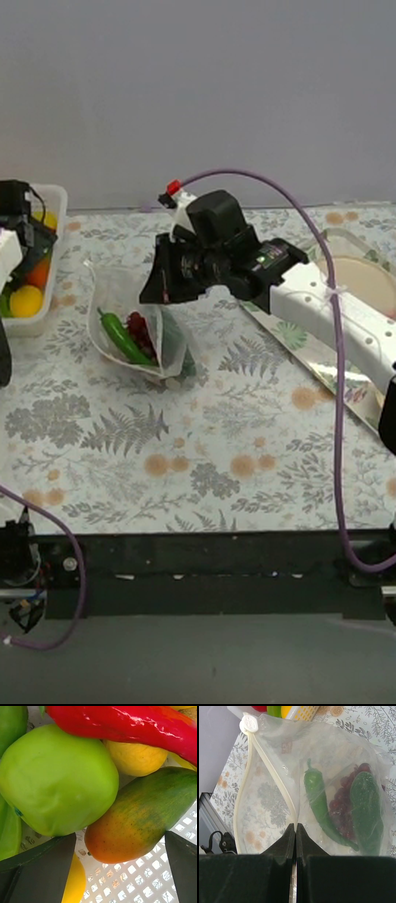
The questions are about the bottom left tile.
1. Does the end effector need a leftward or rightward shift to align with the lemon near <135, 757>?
right
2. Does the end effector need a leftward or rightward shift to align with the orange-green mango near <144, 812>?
right
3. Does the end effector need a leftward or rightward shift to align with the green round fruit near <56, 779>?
left
